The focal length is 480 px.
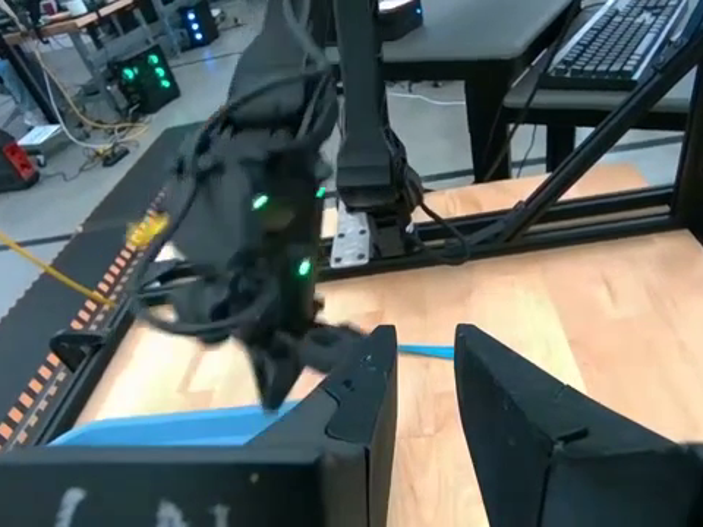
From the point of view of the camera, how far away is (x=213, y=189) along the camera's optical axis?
0.287 metres

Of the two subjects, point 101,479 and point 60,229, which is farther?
point 60,229

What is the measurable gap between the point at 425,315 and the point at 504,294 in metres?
0.094

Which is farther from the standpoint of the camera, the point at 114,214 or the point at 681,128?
the point at 114,214

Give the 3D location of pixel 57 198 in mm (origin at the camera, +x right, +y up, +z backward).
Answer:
(-2065, 460, -3497)

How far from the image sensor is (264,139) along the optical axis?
0.329 m

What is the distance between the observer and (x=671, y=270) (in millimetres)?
496

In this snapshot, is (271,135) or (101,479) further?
(271,135)

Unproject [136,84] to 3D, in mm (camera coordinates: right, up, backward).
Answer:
(-1985, 1668, -4564)

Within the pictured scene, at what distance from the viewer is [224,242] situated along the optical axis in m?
0.286

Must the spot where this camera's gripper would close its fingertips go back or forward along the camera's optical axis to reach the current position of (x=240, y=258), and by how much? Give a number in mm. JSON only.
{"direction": "forward", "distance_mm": 191}

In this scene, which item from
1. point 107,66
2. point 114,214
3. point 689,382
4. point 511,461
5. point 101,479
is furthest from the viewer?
point 107,66

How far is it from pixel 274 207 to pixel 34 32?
15.949 feet

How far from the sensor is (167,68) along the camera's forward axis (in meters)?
4.829

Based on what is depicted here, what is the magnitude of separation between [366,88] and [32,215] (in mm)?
3596

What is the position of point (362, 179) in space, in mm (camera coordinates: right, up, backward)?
(13, 92, -522)

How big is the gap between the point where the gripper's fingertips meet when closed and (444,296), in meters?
0.455

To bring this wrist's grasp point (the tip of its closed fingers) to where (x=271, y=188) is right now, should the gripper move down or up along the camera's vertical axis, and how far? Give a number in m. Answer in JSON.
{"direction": "up", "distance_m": 0.068}

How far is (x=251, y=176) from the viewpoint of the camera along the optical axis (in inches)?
11.27

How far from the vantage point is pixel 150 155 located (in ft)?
12.179

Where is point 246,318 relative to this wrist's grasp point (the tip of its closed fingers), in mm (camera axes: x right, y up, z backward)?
(-89, -17, -221)

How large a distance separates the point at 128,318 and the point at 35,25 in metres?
4.606

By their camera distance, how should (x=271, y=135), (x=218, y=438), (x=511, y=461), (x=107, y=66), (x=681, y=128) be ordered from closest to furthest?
1. (x=511, y=461)
2. (x=271, y=135)
3. (x=218, y=438)
4. (x=681, y=128)
5. (x=107, y=66)

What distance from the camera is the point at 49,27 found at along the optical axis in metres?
4.161

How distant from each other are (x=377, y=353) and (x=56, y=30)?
17.036ft

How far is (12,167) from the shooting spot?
12.191 feet

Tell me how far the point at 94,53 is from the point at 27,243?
238.0cm
